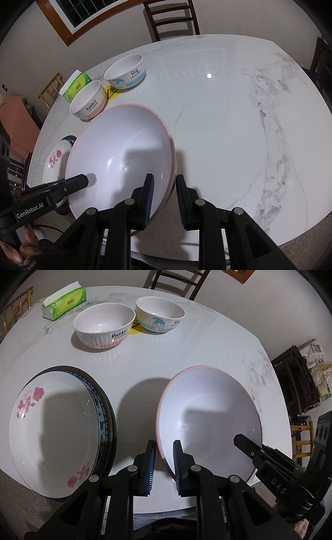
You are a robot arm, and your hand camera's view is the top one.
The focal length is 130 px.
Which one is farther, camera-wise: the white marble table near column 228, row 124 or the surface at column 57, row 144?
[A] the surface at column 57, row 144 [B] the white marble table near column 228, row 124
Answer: A
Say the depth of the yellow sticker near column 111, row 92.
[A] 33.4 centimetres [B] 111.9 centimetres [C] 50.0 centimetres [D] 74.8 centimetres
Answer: A
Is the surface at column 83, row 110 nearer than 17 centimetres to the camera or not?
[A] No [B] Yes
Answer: A
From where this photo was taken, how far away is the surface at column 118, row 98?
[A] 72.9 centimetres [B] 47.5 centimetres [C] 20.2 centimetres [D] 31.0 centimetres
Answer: D
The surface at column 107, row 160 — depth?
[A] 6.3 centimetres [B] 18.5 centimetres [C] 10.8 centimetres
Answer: B
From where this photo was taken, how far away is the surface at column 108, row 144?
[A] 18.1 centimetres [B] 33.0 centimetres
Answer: A
